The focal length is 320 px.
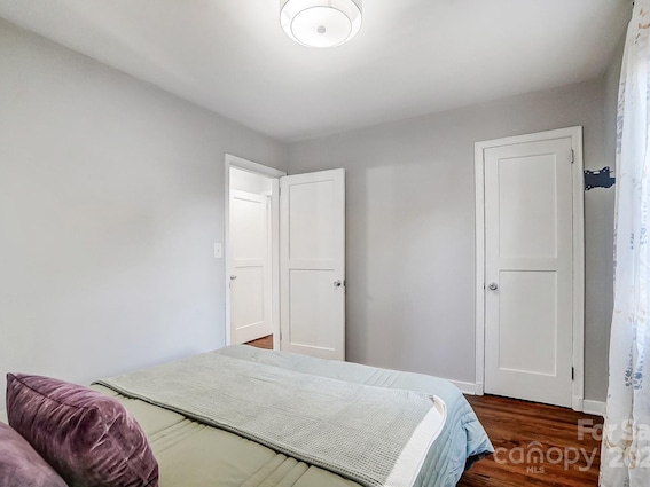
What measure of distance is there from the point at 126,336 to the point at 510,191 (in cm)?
315

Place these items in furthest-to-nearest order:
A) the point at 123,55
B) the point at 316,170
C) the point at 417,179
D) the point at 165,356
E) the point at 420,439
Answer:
the point at 316,170
the point at 417,179
the point at 165,356
the point at 123,55
the point at 420,439

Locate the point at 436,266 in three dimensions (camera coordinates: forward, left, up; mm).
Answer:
(2971, -1032, -213)

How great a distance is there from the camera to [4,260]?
68.3 inches

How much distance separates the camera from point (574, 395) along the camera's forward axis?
2.47m

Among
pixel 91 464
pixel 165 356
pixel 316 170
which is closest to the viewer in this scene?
pixel 91 464

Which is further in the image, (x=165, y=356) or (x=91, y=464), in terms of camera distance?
(x=165, y=356)

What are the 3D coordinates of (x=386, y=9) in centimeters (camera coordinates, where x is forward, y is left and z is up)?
(168, -32, 122)

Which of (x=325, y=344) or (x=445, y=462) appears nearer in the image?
(x=445, y=462)

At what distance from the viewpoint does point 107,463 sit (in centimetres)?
75

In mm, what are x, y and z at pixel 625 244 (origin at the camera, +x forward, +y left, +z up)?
(1496, -1413, -6)

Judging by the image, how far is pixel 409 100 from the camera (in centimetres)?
274

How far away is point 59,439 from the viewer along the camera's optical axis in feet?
2.49

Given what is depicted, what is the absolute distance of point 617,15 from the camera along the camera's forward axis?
1.74m

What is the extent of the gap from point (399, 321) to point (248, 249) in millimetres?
2663

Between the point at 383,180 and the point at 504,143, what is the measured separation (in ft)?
3.60

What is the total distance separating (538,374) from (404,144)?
2312 millimetres

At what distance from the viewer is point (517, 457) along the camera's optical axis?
75.7 inches

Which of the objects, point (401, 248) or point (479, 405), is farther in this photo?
point (401, 248)

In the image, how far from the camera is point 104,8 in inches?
66.7

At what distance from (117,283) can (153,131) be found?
1.15 meters

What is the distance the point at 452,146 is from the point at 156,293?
278cm

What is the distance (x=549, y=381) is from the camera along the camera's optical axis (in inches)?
101
